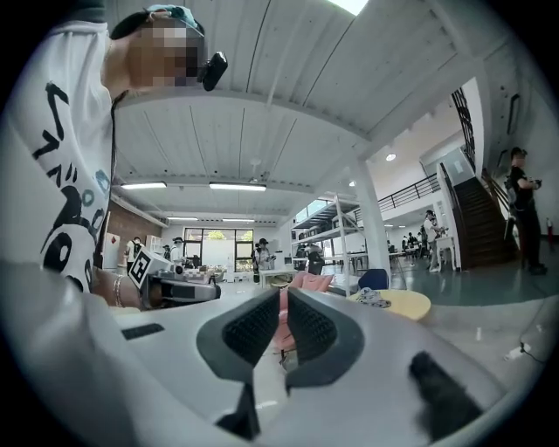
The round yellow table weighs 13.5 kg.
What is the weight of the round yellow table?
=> The round yellow table weighs 13.5 kg.
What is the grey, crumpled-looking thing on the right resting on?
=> It is resting on the round yellow table.
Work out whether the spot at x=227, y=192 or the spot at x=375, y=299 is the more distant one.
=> the spot at x=227, y=192
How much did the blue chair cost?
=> Can't tell from the photo.
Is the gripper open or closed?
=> It's open.
